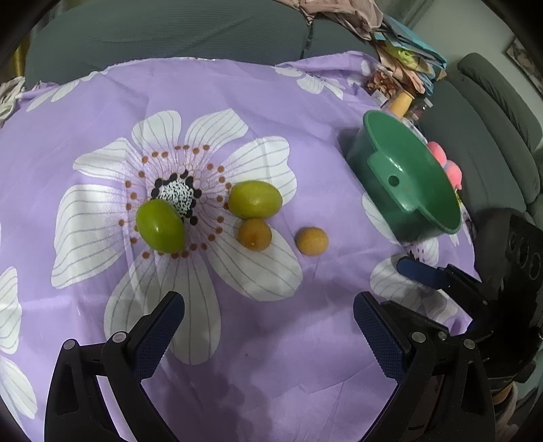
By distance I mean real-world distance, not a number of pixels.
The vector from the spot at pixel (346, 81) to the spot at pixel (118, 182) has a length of 0.664 m.
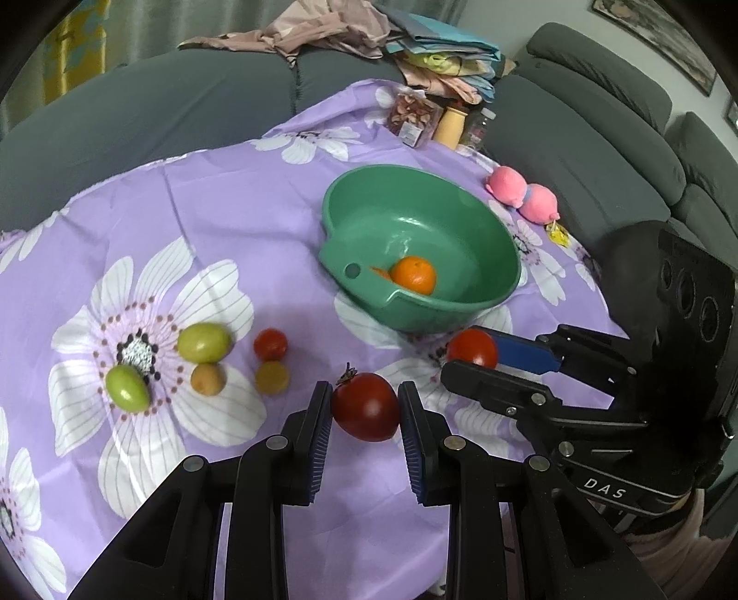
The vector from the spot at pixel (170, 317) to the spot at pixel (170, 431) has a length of 0.097 m.
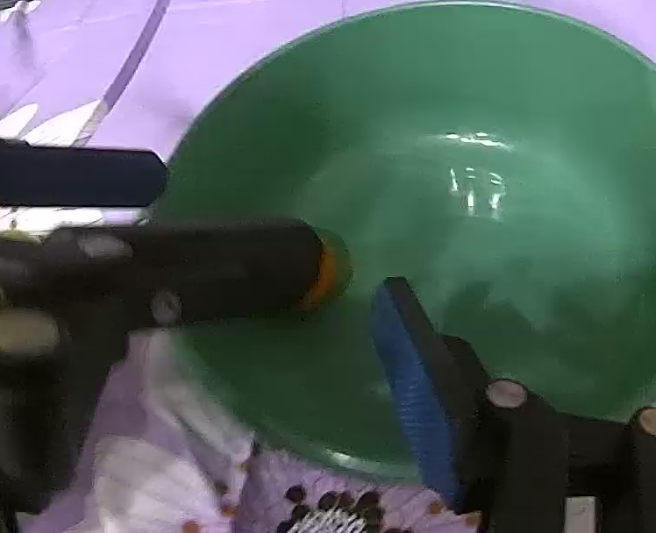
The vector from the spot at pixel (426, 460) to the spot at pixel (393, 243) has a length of 0.166 m.
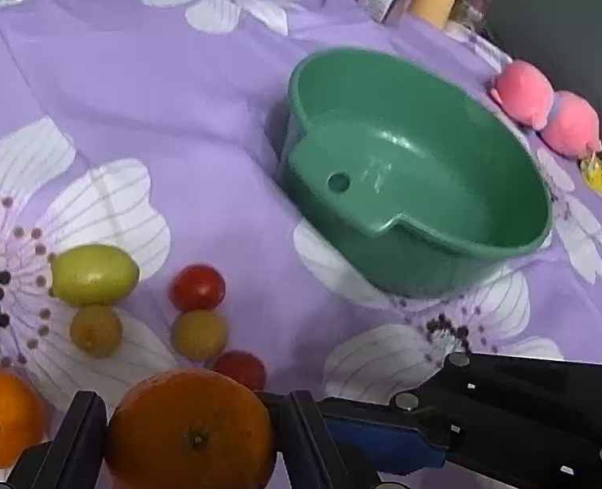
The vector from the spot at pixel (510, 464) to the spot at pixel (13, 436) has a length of 0.180 m.
